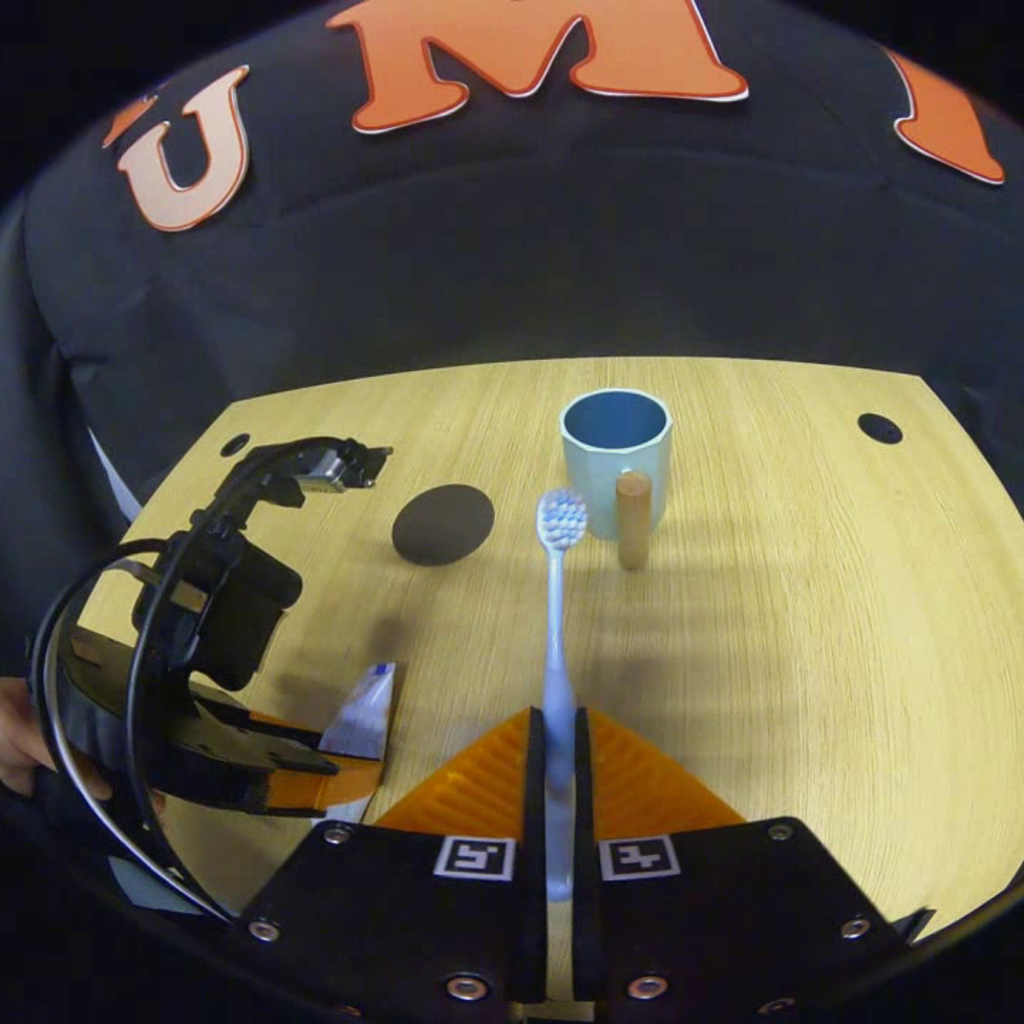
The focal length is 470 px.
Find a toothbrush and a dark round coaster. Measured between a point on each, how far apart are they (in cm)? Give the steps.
Toothbrush: pixel (556, 542), depth ≈ 15.9 cm
Dark round coaster: pixel (443, 521), depth ≈ 39.1 cm
Offset across the image ≈ 9.2 cm
Depth offset = 39.1 - 15.9 = 23.2 cm
Total distance = √(offset across the image² + depth offset²) = √(9.2² + 23.2²) = 25.0 cm
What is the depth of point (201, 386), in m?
0.585
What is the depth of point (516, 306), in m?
0.515
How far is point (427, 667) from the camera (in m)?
0.302
